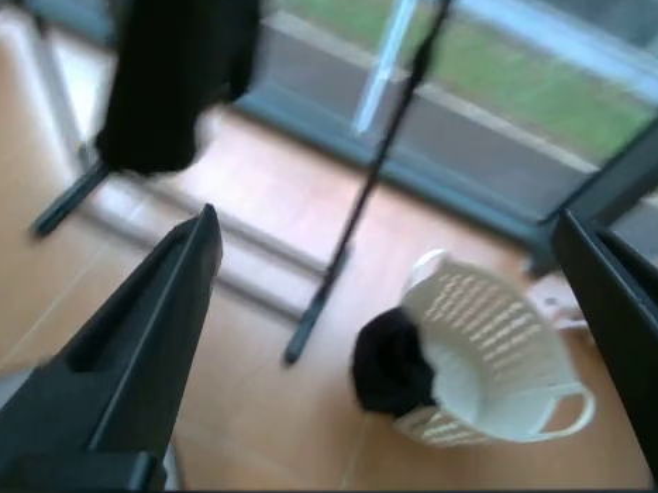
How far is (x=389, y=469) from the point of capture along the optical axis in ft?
3.689

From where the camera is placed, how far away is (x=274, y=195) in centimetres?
139.5

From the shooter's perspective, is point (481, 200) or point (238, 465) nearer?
point (238, 465)

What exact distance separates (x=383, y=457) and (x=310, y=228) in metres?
0.649

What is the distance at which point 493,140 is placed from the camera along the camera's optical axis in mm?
1429

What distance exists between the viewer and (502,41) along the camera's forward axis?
1182 millimetres

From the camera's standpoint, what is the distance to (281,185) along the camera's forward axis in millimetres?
1417

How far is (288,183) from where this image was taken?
1423 millimetres

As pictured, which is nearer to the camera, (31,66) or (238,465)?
(238,465)

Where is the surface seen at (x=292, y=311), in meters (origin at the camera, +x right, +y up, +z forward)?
(-0.096, -0.175, 1.239)

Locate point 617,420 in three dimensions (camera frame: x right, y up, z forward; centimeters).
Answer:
(85.0, -51.2, 129.4)

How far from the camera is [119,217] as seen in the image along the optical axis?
1274 mm

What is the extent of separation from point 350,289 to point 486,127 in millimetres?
660

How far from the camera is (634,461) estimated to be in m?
1.243

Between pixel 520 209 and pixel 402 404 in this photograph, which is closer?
pixel 402 404

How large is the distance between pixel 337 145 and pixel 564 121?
68.7 cm

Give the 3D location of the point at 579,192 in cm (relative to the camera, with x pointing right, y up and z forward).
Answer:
(80.2, 17.4, 142.2)

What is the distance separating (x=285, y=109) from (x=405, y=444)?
1.075m

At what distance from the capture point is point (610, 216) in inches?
49.25

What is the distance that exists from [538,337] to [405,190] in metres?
0.651

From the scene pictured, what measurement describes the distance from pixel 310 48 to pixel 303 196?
1.476 ft
